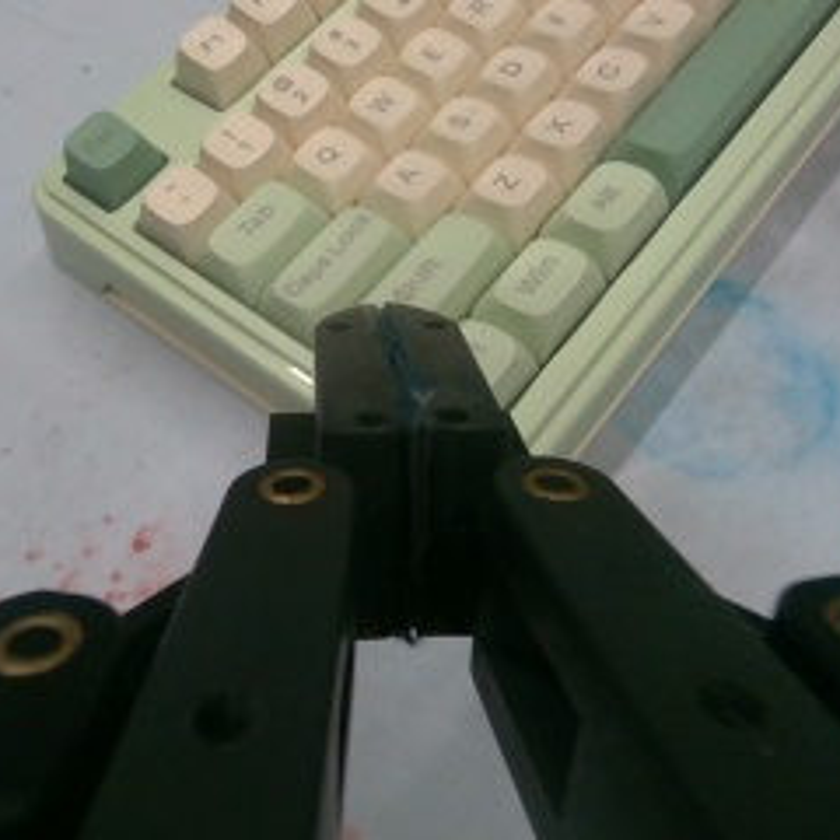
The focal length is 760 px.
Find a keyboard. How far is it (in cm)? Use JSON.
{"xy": [505, 166], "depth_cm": 15.9}
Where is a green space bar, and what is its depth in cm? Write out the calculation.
Position in the image: (670, 141)
Opposite edges: (695, 55), (753, 105)
Size in the image = √((753 - 695)² + (105 - 55)²) = 77 px
Physical size ≈ 1.7 cm
Depth = focal length · physical size / size in the image = 760 · 1.7 / 77 = 16.8 cm
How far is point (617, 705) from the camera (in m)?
0.06
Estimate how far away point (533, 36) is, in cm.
17.5
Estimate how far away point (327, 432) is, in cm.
8.5
